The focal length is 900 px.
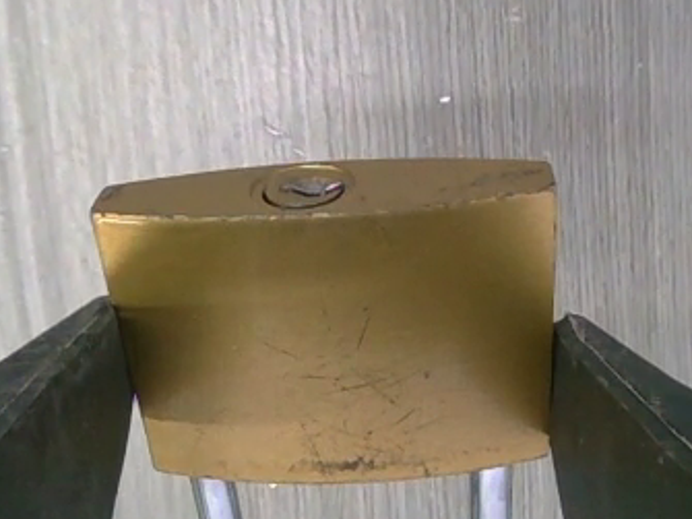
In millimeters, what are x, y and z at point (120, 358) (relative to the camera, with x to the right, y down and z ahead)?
(-35, 15, 139)

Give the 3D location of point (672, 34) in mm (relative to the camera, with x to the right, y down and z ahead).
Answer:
(101, -70, 271)

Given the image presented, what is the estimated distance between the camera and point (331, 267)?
0.13 metres

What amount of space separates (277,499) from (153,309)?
198mm

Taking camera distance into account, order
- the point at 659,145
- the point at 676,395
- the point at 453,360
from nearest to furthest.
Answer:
the point at 676,395, the point at 453,360, the point at 659,145

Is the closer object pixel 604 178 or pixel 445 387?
pixel 445 387

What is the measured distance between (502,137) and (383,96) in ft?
0.13

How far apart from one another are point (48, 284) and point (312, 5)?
131 millimetres

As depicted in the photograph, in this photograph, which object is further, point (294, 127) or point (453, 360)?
point (294, 127)

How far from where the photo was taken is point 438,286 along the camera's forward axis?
0.425ft

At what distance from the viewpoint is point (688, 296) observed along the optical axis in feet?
0.94

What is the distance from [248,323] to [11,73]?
7.93 inches

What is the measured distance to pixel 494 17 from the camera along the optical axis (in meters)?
0.28

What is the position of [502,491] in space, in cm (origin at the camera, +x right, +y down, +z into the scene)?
(2.9, 4.2, 16.4)

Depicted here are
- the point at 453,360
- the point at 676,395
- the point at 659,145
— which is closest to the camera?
the point at 676,395

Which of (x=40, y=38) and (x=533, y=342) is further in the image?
(x=40, y=38)

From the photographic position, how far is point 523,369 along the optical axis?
137 millimetres

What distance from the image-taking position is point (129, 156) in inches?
11.67

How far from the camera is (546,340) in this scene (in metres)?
0.14

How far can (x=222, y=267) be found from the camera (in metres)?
0.13

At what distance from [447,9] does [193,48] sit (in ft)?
0.27

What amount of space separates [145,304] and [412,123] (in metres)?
0.17

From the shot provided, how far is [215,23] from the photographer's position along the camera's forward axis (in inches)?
11.20
